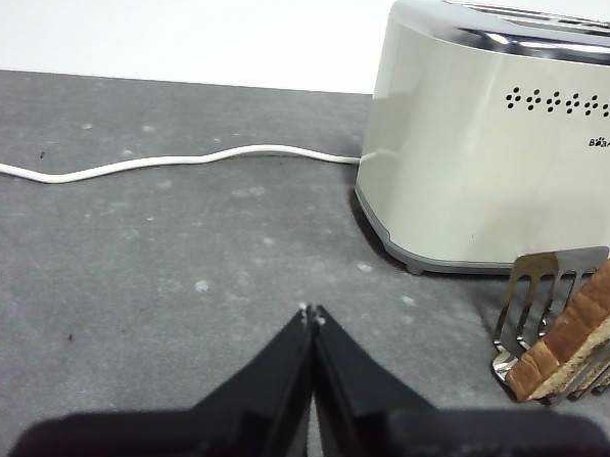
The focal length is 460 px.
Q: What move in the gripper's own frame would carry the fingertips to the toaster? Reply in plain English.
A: 4.6 inches right, 0.5 inches up and 6.9 inches forward from the fingertips.
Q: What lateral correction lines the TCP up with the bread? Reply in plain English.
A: 5.3 inches right, roughly.
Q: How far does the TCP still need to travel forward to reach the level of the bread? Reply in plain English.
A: Something like 3.1 inches.
